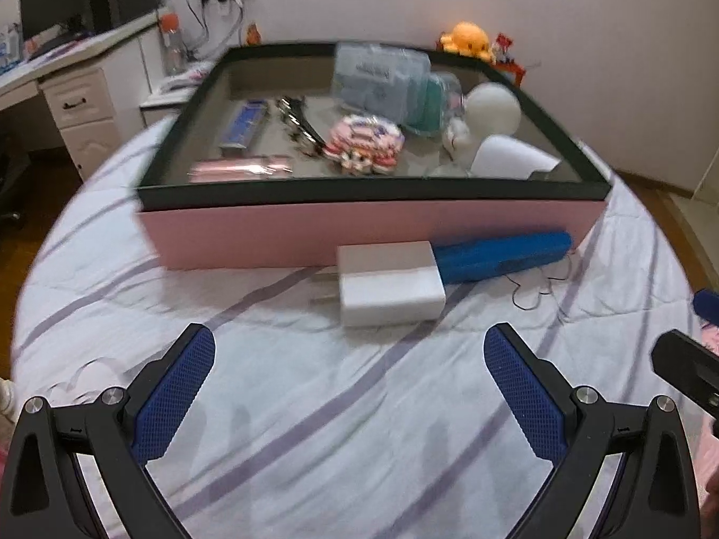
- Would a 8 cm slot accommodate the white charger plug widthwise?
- Yes.
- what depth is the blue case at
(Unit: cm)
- From the viewpoint of this photo, the blue case is 16.8 cm away.
